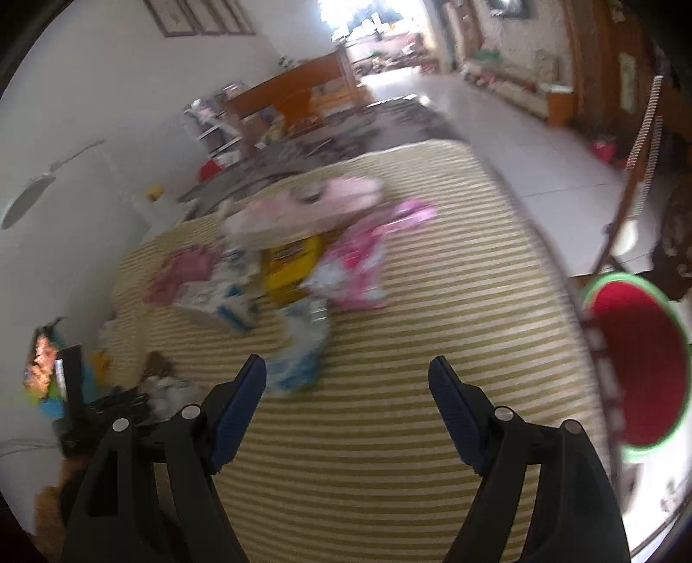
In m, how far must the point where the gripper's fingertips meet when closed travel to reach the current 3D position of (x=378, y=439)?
0.09

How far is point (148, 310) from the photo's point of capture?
39.1 centimetres

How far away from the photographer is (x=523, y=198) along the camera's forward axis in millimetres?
1201

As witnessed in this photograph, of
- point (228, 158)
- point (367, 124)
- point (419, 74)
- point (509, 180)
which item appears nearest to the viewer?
point (367, 124)

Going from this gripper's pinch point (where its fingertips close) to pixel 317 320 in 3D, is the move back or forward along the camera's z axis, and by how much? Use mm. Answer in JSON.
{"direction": "forward", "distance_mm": 84}

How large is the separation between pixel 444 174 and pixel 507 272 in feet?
0.58

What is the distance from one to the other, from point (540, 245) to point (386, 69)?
547.9 cm

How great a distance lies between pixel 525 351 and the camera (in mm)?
165

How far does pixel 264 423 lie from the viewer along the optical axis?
0.685 feet

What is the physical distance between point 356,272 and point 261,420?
0.16 metres

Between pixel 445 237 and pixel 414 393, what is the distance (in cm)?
15.7

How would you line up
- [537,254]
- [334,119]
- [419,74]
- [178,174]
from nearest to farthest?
[537,254] → [334,119] → [178,174] → [419,74]

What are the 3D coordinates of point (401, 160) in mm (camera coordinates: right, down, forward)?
(84, -203, 370)

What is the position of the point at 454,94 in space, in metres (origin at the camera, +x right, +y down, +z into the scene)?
(1.335, -2.436, 2.410)

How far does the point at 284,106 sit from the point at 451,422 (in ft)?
2.81

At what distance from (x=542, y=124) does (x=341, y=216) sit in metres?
2.65

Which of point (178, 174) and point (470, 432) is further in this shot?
point (178, 174)

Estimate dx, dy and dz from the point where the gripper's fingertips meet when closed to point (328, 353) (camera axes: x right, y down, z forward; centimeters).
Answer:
(-1.7, 1.7, 10.0)

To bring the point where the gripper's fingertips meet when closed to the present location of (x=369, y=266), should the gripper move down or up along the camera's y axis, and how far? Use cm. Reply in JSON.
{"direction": "up", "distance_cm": 6.0}

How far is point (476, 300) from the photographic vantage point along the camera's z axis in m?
0.21

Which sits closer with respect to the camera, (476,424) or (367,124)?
(476,424)

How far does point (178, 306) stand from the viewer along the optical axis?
10.65 inches

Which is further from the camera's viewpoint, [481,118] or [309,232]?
[481,118]

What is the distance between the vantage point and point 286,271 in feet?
0.84

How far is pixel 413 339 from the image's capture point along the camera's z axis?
0.21 m

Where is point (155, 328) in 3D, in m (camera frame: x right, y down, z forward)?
(-0.318, 0.062, 0.357)

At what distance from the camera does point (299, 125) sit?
2.267ft
